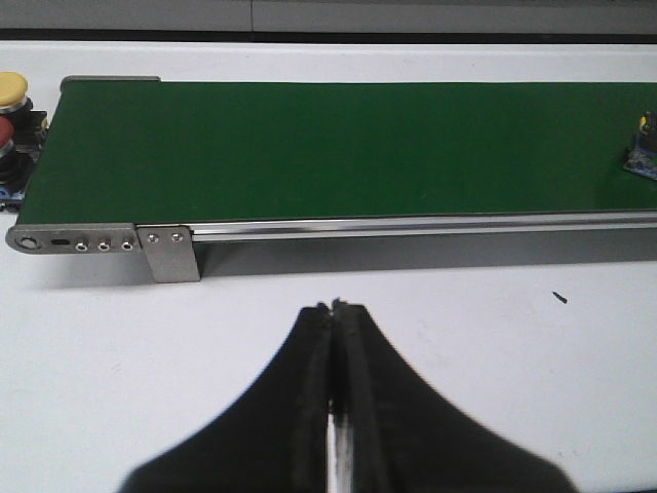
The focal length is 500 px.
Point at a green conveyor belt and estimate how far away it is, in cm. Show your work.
Pixel: (140, 153)
Opposite edges: (43, 152), (624, 152)
Size in the image = 624 − 43 = 581 px
True size ≈ 45.7 cm
Depth = focal length × true size / size in the image = 500 × 45.7 / 581 = 39.3 cm
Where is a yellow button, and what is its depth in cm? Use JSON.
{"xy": [12, 82], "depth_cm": 40.7}
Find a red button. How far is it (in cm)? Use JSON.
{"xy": [5, 125], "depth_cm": 37.7}
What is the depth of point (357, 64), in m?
0.586
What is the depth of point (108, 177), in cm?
36.3
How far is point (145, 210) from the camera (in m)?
0.348
